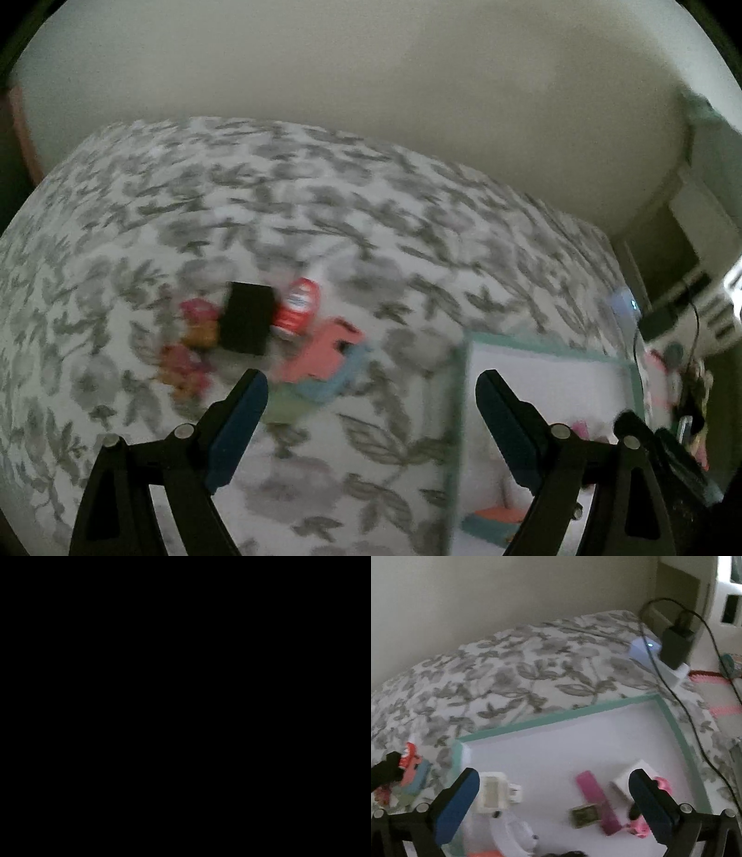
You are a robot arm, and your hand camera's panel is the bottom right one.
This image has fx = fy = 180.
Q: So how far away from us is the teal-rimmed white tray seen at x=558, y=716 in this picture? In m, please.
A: It's 0.231 m away.
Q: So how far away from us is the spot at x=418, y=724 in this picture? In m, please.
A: It's 0.284 m away.
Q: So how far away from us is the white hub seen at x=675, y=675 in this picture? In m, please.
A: It's 0.246 m away.
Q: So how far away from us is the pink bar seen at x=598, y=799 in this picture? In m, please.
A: It's 0.175 m away.
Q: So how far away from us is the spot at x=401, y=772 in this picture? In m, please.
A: It's 0.226 m away.
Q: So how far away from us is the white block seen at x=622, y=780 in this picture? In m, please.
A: It's 0.166 m away.
